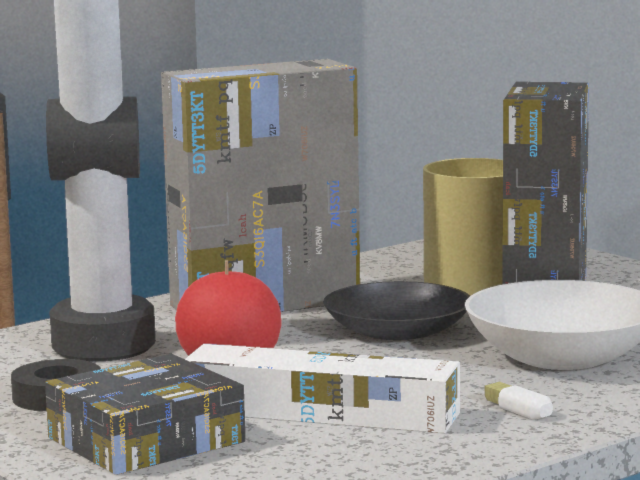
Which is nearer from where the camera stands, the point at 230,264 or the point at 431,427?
the point at 431,427

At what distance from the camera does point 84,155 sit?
1.424m

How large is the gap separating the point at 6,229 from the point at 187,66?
2.904 feet

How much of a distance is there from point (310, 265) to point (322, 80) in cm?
15.6

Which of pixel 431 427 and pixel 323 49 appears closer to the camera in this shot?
pixel 431 427

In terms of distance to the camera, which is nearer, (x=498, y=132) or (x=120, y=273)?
(x=120, y=273)

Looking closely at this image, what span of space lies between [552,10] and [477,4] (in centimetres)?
18.8

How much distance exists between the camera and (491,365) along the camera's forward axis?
4.679 feet

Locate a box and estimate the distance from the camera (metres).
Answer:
[263,177], 1.549 metres

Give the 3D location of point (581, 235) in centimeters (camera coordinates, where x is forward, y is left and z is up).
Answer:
(152.7, -21.2, 0.4)

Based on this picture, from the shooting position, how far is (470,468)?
121.3cm

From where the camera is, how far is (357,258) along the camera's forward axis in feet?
5.245

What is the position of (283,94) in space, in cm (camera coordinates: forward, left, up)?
(154.0, 3.0, 11.9)

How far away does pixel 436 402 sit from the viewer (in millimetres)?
1275

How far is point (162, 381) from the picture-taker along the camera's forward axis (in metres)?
1.269

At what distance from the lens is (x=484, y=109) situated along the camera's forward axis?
4730 mm

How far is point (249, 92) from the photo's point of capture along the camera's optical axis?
152.8 centimetres

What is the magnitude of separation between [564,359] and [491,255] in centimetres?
23.1

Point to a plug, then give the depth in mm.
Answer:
(519, 400), 1306 mm
